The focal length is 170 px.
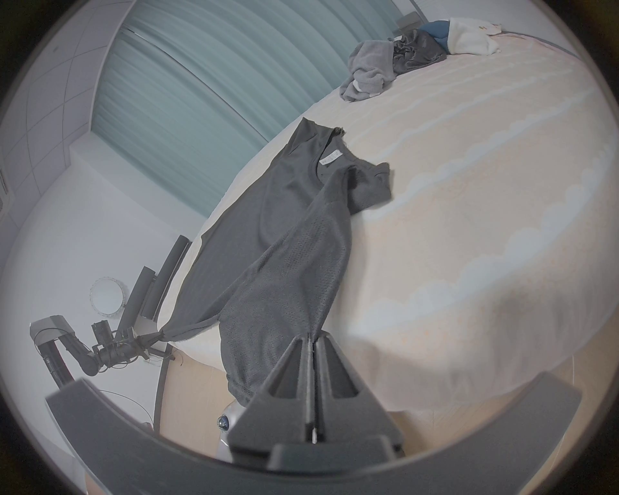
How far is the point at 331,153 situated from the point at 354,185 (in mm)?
123

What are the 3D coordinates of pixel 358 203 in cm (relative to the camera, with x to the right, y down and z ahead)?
(4.0, -3.6, 13.1)

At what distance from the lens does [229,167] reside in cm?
171.0

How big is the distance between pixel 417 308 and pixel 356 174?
0.120 meters

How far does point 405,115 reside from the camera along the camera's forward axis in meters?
0.166

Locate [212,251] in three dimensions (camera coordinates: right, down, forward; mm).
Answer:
(-244, 11, 386)

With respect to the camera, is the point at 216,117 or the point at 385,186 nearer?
the point at 385,186

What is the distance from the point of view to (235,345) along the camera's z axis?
0.445ft

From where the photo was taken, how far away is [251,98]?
1121mm

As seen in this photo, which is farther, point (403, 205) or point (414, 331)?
point (403, 205)

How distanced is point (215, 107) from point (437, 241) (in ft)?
6.468

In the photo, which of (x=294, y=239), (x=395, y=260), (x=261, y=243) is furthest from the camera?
(x=261, y=243)

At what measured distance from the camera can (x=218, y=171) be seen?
175.0cm

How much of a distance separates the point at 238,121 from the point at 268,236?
1737 mm

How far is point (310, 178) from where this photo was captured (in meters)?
0.222

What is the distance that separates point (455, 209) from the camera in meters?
0.081

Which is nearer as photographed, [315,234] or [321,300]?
[321,300]

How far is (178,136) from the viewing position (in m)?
1.358

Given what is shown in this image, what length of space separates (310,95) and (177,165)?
1.798 meters

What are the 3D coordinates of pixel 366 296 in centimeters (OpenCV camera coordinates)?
(3.5, 2.9, 9.6)

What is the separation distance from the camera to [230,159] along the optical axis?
1632 millimetres

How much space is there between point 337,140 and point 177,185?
8.520 feet

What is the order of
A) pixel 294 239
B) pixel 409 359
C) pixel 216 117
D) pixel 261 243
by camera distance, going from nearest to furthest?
pixel 409 359, pixel 294 239, pixel 261 243, pixel 216 117
